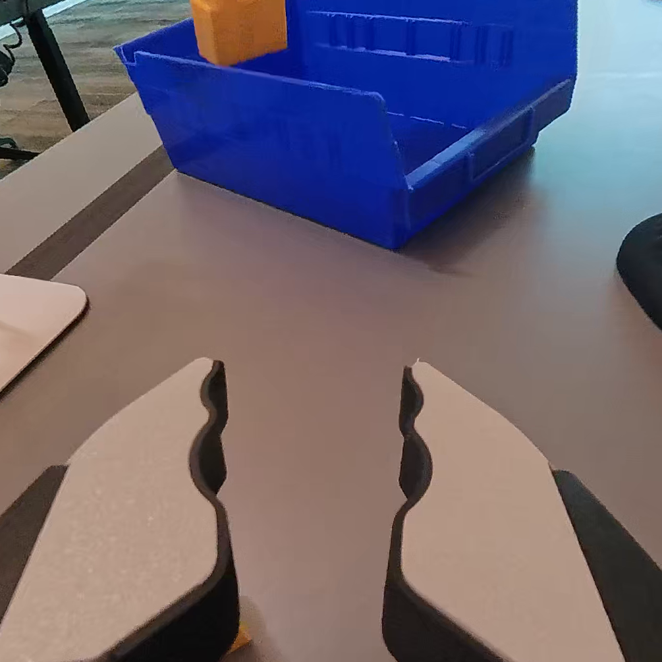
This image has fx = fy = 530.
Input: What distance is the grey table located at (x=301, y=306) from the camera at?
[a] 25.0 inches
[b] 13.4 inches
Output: b
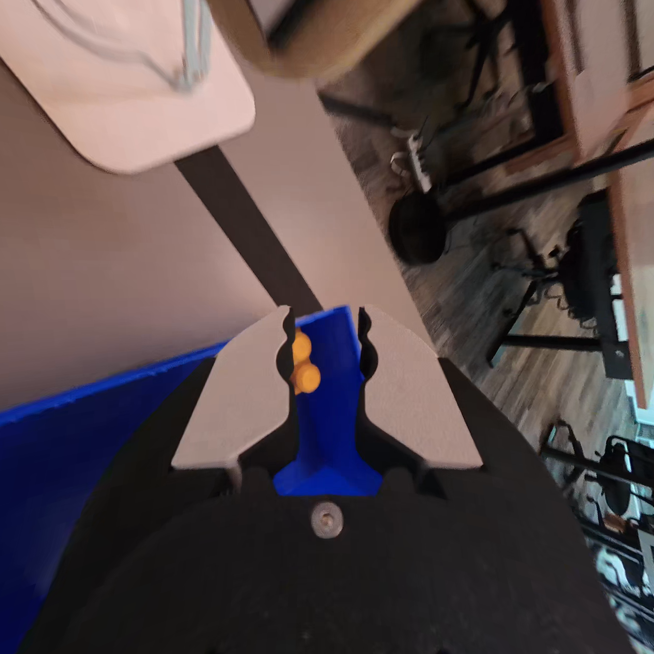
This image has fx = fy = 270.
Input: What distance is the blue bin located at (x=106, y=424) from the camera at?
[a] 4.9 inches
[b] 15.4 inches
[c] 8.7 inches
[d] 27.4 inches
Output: c
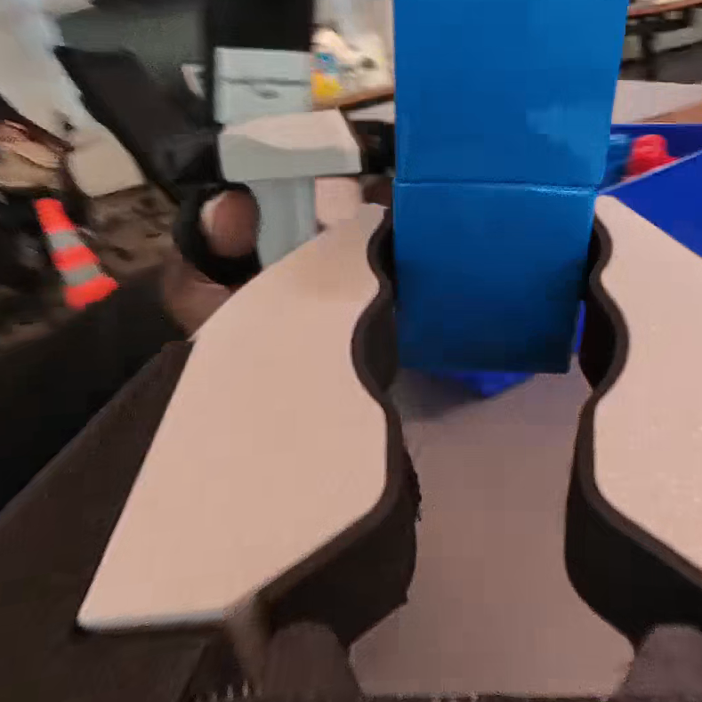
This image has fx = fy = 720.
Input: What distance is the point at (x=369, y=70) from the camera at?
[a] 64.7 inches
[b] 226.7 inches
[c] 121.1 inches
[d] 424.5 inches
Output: c
